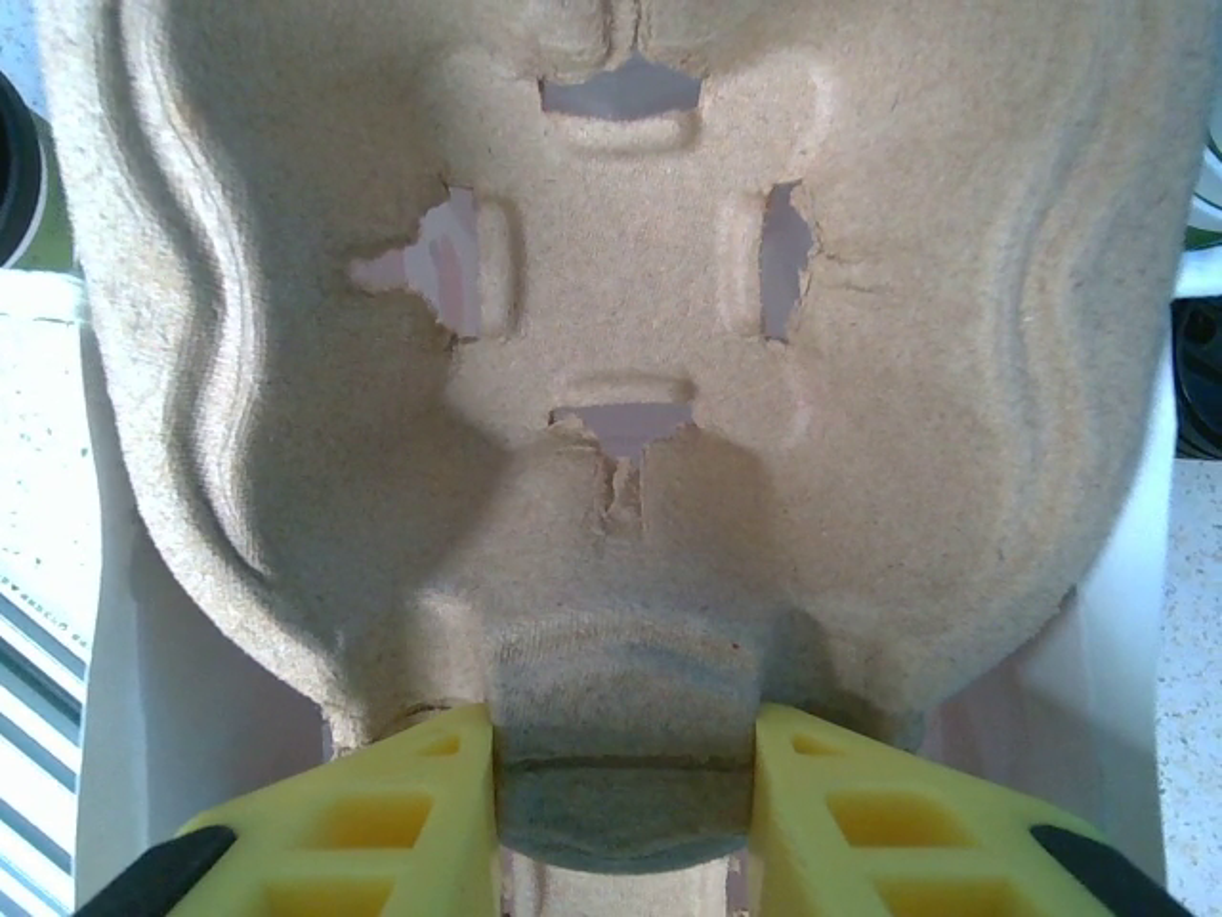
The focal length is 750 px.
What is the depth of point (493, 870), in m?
0.071
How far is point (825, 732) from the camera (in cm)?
8.0
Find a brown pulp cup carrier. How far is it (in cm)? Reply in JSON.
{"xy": [631, 325], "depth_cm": 11.4}
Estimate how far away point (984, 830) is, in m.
0.061
